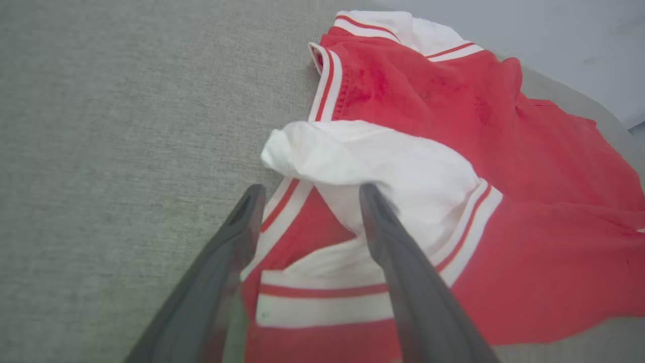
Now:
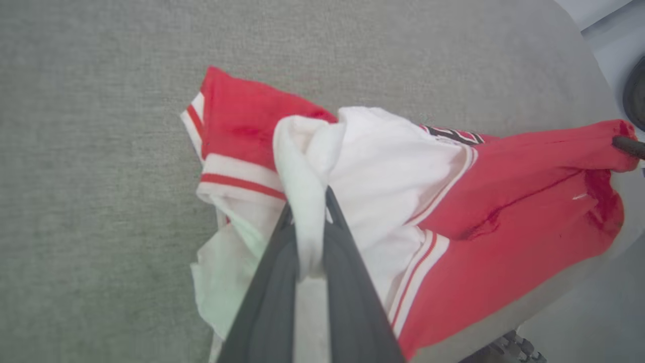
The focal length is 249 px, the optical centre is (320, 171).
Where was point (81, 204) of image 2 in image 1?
[130, 269]
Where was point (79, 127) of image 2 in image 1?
[151, 184]
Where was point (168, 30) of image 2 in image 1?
[252, 103]
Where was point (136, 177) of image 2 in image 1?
[195, 246]
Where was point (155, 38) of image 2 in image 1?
[240, 109]
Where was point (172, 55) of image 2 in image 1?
[253, 126]
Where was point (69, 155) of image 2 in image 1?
[134, 211]
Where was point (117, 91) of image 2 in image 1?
[196, 153]
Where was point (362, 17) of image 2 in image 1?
hidden
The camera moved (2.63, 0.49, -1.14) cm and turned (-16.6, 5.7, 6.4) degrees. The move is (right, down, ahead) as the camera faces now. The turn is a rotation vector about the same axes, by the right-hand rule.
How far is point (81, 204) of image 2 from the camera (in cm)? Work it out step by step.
Same point in image 1: (130, 269)
Lens distortion: too large to triangulate
Depth by eye ≈ 11.0 cm
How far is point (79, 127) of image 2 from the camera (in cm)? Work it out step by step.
Same point in image 1: (151, 184)
Lens distortion: too large to triangulate
Depth by eye ≈ 11.6 cm
